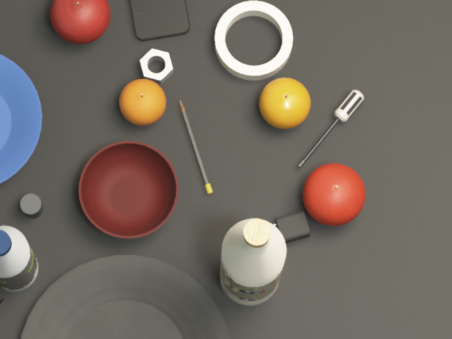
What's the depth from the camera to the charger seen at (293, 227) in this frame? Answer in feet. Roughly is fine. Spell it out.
Seven feet.

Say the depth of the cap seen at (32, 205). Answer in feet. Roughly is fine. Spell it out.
Seven feet.

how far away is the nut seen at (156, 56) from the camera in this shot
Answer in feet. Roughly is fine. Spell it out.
Seven feet.

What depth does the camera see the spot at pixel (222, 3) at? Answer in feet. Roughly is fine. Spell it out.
Seven feet.

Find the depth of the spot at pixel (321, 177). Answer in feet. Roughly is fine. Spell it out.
Seven feet.

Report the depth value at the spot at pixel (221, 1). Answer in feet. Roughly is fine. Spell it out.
Seven feet.

